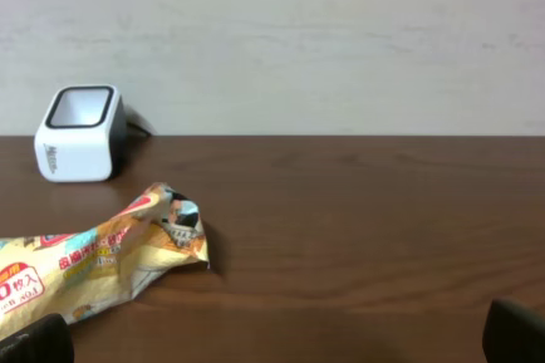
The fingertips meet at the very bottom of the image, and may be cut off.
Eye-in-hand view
Operator: Is the snack bag near <65, 274> on the left or right of the gripper as seen in the photo?
A. right
B. left
Robot: B
Operator: What is the depth gap between the gripper fingertips and the snack bag near <65, 274>, along the approach direction only?
A. 570 mm
B. 294 mm
C. 152 mm
Robot: C
